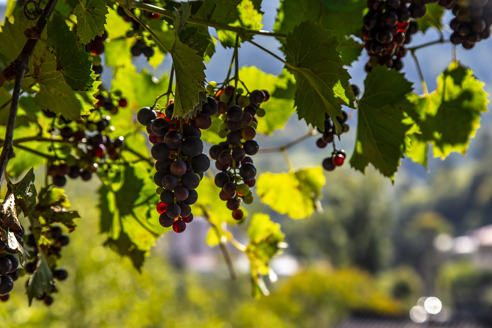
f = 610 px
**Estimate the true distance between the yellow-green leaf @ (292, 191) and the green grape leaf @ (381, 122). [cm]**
22.0

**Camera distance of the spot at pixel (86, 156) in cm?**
63.2

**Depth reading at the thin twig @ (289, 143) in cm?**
80.6

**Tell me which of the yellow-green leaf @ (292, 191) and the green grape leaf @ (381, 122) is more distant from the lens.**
yellow-green leaf

